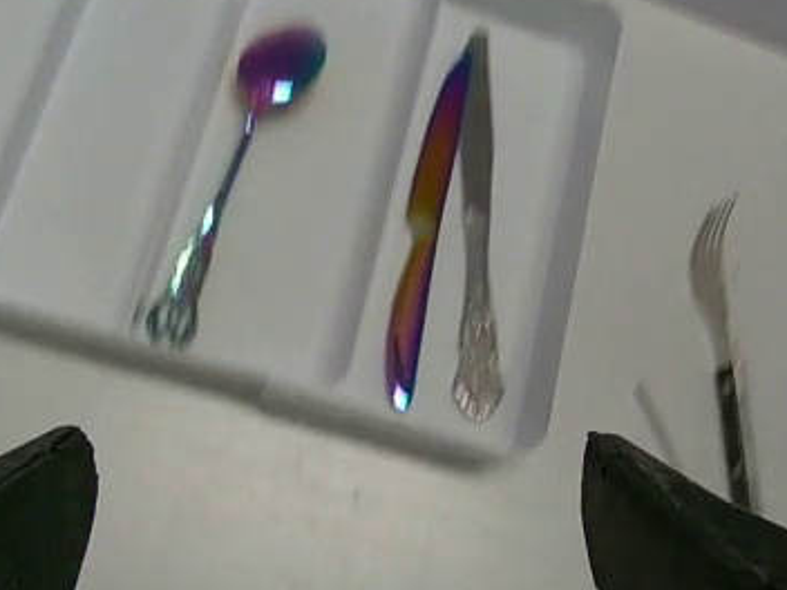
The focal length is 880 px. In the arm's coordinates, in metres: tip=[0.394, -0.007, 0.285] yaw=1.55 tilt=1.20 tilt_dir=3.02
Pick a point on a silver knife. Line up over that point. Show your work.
Silver knife: at (477, 253)
Spot straight below the gripper: (211, 561)
Error right in the picture ≈ 0.131 m
Error up in the picture ≈ 0.164 m
Picture right, in the arm's axes = (cos(yaw), sin(yaw)) = (cos(1.55), sin(1.55)) = (0.021, 1.000)
Picture up, in the arm's axes = (-sin(yaw), cos(yaw)) = (-1.000, 0.021)
Move = error right · picture right + error up · picture up = 0.131 · (0.021, 1.000) + 0.164 · (-1.000, 0.021) = (-0.161, 0.134) m
New position = tip + move = (0.394, -0.007) + (-0.161, 0.134) = (0.233, 0.127) m
Length of the move = √((-0.161)² + 0.134²) = 0.209 m
Already lined up (within 0.02 m)? 0.209 ≥ 0.02, so no
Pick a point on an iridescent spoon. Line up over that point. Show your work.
Iridescent spoon: at (278, 65)
Spot straight below the gripper: (211, 561)
Error right in the picture ≈ 0.018 m
Error up in the picture ≈ 0.253 m
Picture right, in the arm's axes = (cos(yaw), sin(yaw)) = (cos(1.55), sin(1.55)) = (0.021, 1.000)
Picture up, in the arm's axes = (-sin(yaw), cos(yaw)) = (-1.000, 0.021)
Move = error right · picture right + error up · picture up = 0.018 · (0.021, 1.000) + 0.253 · (-1.000, 0.021) = (-0.253, 0.023) m
New position = tip + move = (0.394, -0.007) + (-0.253, 0.023) = (0.141, 0.016) m
Length of the move = √((-0.253)² + 0.023²) = 0.254 m
Already lined up (within 0.02 m)? 0.254 ≥ 0.02, so no
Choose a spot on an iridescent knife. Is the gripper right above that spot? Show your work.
Iridescent knife: at (428, 220)
Spot straight below the gripper: (211, 561)
Error right in the picture ≈ 0.102 m
Error up in the picture ≈ 0.178 m
Picture right, in the arm's axes = (cos(yaw), sin(yaw)) = (cos(1.55), sin(1.55)) = (0.021, 1.000)
Picture up, in the arm's axes = (-sin(yaw), cos(yaw)) = (-1.000, 0.021)
Move = error right · picture right + error up · picture up = 0.102 · (0.021, 1.000) + 0.178 · (-1.000, 0.021) = (-0.176, 0.106) m
New position = tip + move = (0.394, -0.007) + (-0.176, 0.106) = (0.218, 0.099) m
Length of the move = √((-0.176)² + 0.106²) = 0.205 m
Lined up (within 0.02 m)? 0.205 ≥ 0.02, so no
